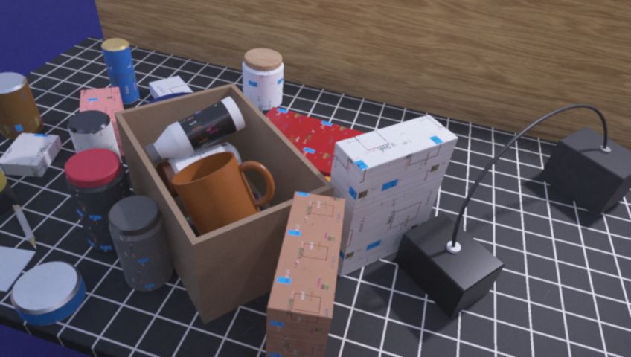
Which is the far one, the spot at <62, 241> or the can located at <17, 107>?
a: the spot at <62, 241>
b: the can located at <17, 107>
b

depth of the box located at <30, 155> relative to the bottle located at <197, 131>, how much more
a: 2.6 in
b: 24.2 in
c: 11.6 in
d: 5.5 in
d

The jar located at <263, 77> or the spot at <462, 295>: which one is farther away from the camera?
a: the spot at <462, 295>
b: the jar located at <263, 77>
b

Can you tell how far the spot at <489, 116> is from the camera?
a: 174.5 in
b: 43.7 in
c: 87.3 in
b

Depth reading at the spot at <471, 297>?
a: 26.0 in
b: 16.7 in
a

Compute the depth of the spot at <443, 283> in camera coordinates.
a: 12.6 in
b: 6.3 in
c: 25.5 in
c

what depth is the spot at <378, 167> at
a: 22.4 in
b: 11.6 in
a

At what distance from the camera does the spot at <455, 326> appear?
a: 52.4 in
b: 36.8 in
c: 25.8 in
d: 74.6 in
c

